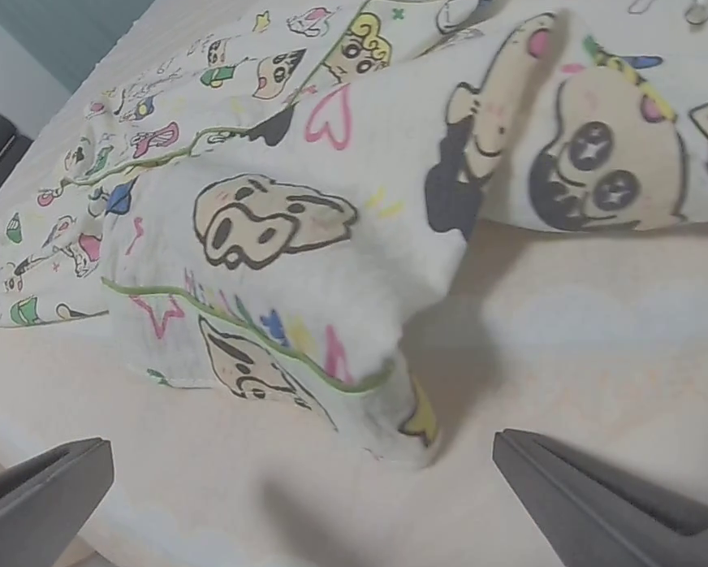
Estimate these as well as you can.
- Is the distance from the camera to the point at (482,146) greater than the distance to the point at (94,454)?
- yep
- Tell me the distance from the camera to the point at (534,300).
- about 9.7 cm
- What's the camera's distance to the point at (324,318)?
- about 8.7 cm
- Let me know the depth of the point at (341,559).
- about 9.1 cm
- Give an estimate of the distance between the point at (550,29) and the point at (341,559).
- about 13.7 cm
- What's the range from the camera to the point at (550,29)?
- about 9.1 cm
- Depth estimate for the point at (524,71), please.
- about 9.5 cm
